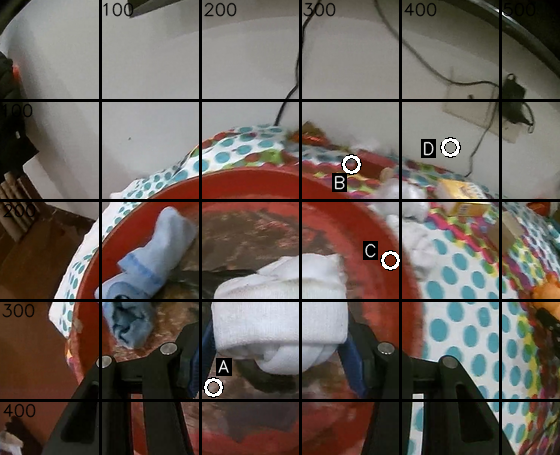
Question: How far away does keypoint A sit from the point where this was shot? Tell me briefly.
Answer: Keypoint A sits about 5.8in away.

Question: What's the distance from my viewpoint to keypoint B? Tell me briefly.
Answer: Estimated at 13.7in.

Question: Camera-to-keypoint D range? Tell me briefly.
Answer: Depth: 12.5in.

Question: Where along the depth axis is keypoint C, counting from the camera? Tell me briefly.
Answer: It's about 7.8in away.

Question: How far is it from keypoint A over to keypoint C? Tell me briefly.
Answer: Around 7.6in.

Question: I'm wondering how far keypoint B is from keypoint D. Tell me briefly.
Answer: Around 7.9in.

